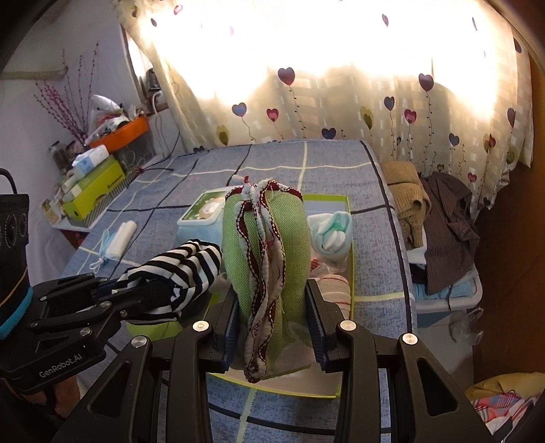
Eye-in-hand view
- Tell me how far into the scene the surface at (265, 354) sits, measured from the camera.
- 0.093 m
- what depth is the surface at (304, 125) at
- 0.628 m
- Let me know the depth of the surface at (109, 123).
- 0.577 m
